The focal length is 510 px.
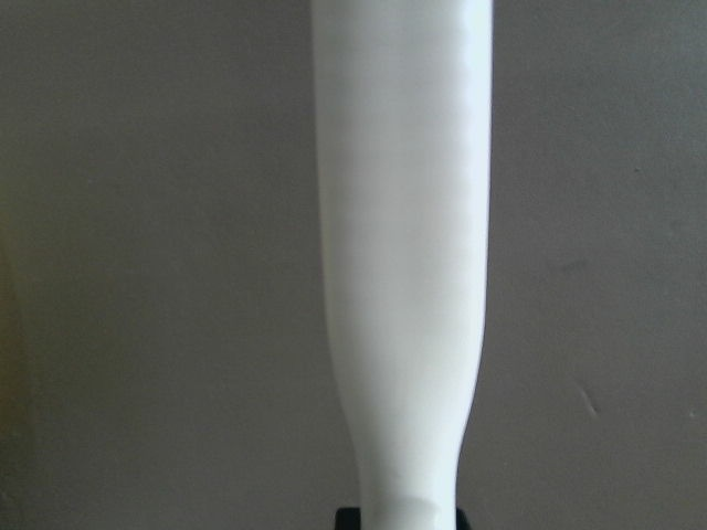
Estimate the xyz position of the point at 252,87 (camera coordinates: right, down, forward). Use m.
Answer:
(-0.052, -0.089, 0.260)

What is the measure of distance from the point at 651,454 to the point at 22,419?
0.352m

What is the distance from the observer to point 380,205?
106mm

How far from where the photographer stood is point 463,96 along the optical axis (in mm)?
106

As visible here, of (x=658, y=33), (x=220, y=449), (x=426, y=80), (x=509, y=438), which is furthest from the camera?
(x=220, y=449)

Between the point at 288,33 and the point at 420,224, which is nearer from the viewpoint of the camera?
the point at 420,224

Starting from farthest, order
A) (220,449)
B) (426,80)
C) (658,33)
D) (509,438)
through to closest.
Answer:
(220,449) > (509,438) > (658,33) > (426,80)

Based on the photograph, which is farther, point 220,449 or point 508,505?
point 220,449

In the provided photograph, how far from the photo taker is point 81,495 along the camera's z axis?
309 mm

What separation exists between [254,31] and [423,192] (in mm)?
193

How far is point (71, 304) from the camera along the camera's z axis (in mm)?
295

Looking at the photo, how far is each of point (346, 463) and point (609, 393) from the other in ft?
0.454

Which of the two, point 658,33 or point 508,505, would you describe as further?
point 508,505

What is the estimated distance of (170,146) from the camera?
272 millimetres

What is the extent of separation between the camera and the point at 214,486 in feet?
0.957

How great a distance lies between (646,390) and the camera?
0.244m

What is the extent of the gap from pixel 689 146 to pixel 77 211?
0.312m

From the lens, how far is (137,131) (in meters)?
0.274

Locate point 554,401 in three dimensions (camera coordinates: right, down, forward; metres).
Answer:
(0.098, 0.068, 0.252)

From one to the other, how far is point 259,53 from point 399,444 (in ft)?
0.706

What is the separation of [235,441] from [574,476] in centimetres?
17.9

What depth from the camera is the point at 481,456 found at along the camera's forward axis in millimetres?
262

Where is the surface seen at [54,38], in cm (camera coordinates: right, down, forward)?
(-16.3, -12.2, 27.6)
